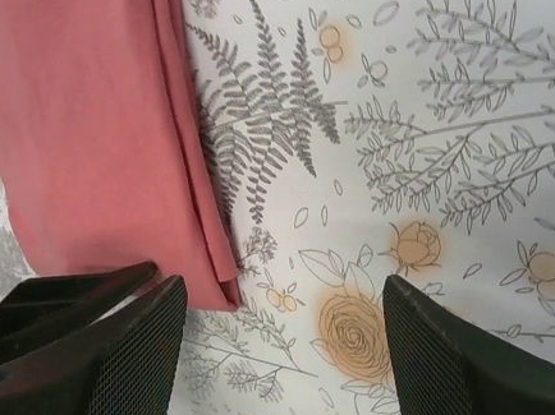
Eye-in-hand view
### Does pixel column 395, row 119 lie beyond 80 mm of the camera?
yes

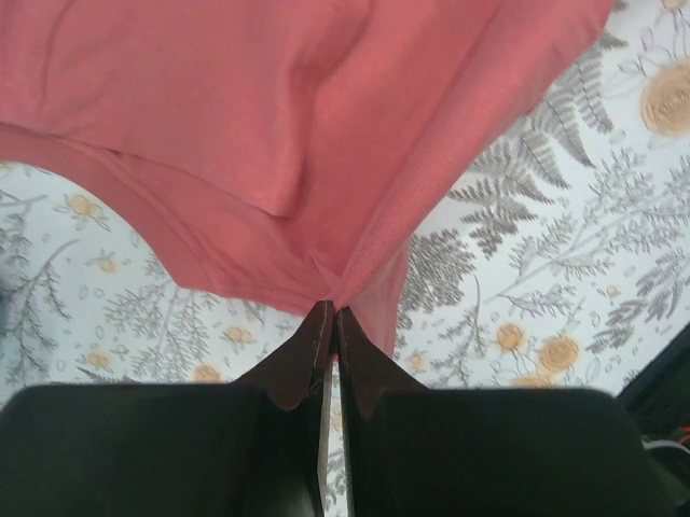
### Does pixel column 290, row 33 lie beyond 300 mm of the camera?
no

